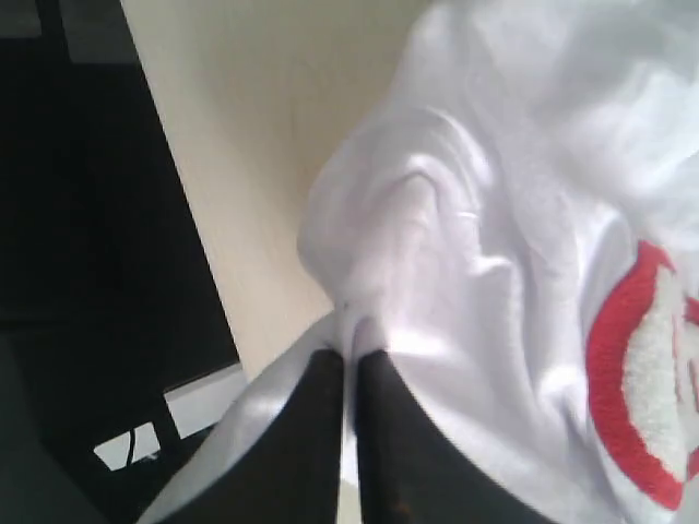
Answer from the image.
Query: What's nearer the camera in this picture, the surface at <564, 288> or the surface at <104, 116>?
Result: the surface at <564, 288>
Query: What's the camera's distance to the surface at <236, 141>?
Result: roughly 10.3 inches
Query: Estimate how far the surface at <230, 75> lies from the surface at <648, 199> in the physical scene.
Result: roughly 7.8 inches
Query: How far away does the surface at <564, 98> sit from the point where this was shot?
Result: roughly 9.3 inches
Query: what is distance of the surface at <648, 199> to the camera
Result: roughly 9.5 inches
